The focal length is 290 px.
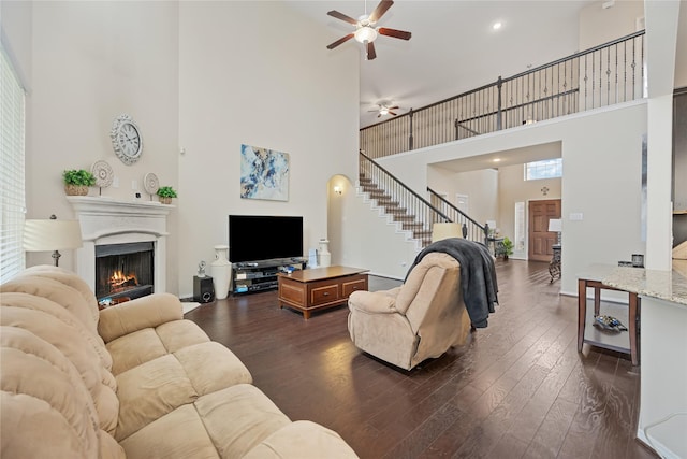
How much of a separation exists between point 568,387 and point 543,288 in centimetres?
395

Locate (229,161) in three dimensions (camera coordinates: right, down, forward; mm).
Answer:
(-2001, -1184, 5152)

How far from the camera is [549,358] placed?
271 cm

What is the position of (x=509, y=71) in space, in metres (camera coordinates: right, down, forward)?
(4.79, -4.55, 8.49)

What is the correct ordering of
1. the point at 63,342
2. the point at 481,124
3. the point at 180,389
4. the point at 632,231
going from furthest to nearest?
the point at 481,124 → the point at 632,231 → the point at 180,389 → the point at 63,342

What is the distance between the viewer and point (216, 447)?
106 cm

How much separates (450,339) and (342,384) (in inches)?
41.7

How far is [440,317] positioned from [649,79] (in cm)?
223

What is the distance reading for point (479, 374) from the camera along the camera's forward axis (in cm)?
244

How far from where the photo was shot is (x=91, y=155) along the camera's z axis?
360cm

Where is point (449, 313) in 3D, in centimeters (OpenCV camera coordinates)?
(92, 73, 255)

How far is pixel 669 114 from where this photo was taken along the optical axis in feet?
6.77

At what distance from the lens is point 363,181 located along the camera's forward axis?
882 centimetres

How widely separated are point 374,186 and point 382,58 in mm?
3370

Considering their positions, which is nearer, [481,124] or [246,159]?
[246,159]

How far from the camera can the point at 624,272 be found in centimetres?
209

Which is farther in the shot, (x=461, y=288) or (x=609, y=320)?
(x=609, y=320)

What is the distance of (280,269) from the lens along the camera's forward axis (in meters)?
5.19

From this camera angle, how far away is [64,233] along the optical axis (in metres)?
2.43

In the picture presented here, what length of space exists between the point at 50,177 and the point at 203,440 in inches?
147

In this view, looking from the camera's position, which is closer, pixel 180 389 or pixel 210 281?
pixel 180 389

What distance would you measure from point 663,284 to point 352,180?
6136 mm

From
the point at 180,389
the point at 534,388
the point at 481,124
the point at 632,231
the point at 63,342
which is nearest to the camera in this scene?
the point at 63,342
